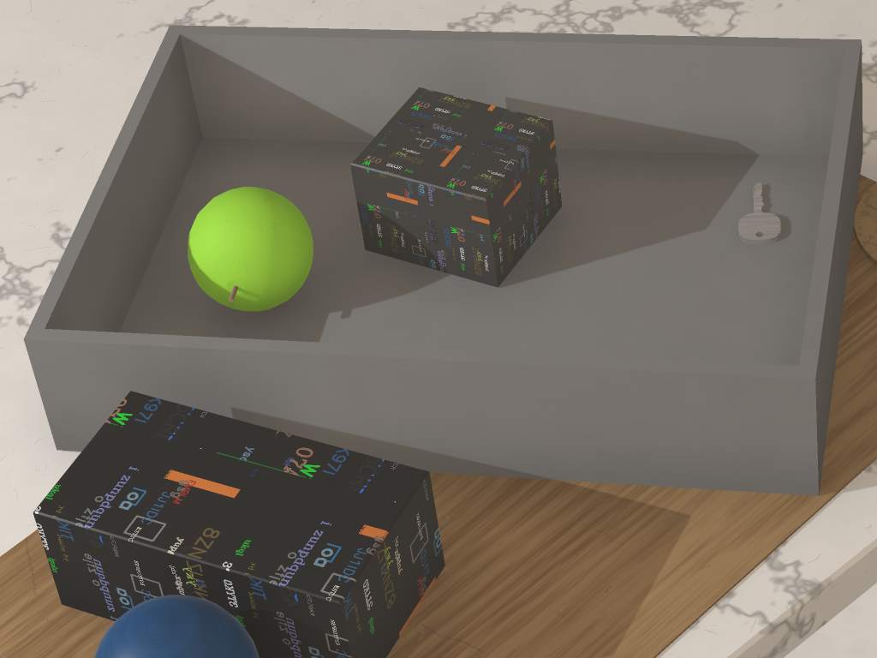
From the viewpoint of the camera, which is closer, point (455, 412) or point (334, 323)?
point (455, 412)

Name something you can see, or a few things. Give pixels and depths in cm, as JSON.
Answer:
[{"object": "key", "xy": [759, 223], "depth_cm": 136.1}]

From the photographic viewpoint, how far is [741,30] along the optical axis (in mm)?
1504

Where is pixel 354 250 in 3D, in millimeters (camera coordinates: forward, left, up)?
(1388, 45, 42)

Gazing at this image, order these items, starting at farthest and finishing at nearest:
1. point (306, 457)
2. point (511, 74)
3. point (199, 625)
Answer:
point (511, 74) > point (306, 457) > point (199, 625)

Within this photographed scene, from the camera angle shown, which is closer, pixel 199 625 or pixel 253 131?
pixel 199 625

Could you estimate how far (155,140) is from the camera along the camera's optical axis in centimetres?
140.1

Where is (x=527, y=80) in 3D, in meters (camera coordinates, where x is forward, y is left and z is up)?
(1.406, -0.048, 0.134)

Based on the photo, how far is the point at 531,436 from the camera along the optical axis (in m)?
1.23

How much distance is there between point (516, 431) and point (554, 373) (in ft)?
0.15

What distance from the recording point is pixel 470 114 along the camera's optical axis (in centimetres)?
136.7

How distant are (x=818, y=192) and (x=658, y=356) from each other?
0.15 metres

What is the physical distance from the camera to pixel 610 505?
48.36 inches

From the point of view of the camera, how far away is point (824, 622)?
1194 millimetres

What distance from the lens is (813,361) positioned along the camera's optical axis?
3.861 feet

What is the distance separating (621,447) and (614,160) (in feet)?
0.81

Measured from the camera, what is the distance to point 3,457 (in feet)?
4.28

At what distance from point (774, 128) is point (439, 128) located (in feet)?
0.60
